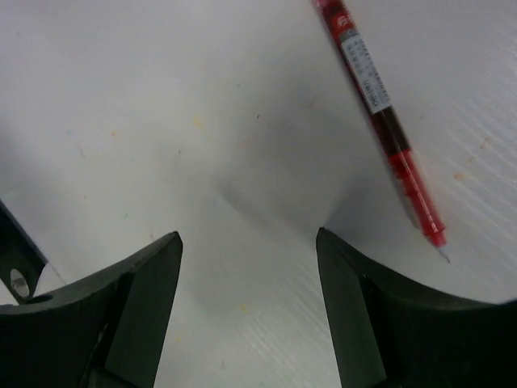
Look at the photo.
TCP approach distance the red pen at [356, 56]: 44 millimetres.
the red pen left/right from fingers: 44 millimetres right.
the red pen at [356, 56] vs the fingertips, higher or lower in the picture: Higher.
